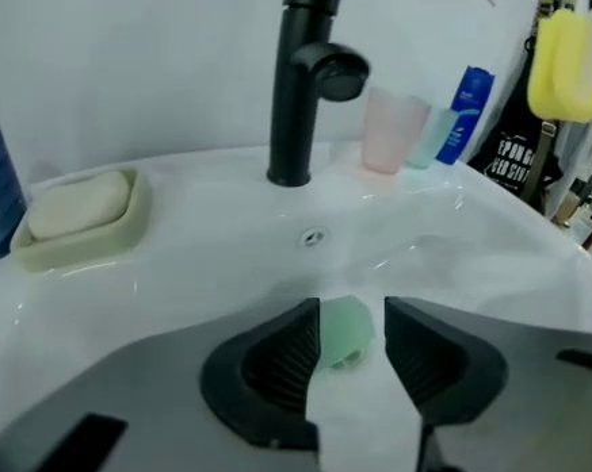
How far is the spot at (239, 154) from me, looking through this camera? Looks like 23.5 centimeters.
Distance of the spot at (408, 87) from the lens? It's 24.4 centimeters away.
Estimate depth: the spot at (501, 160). The camera is 30.4 centimeters from the spot at (501, 160).
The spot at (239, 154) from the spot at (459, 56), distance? Just about 44.7 centimeters.
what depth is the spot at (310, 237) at I'd say 19.4 centimeters.
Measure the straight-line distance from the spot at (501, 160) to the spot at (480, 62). I get 24.5 centimeters.
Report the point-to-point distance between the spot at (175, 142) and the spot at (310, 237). My estimate is 19.9 centimeters.
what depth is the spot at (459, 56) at It's roughly 20.7 centimeters from the lens.
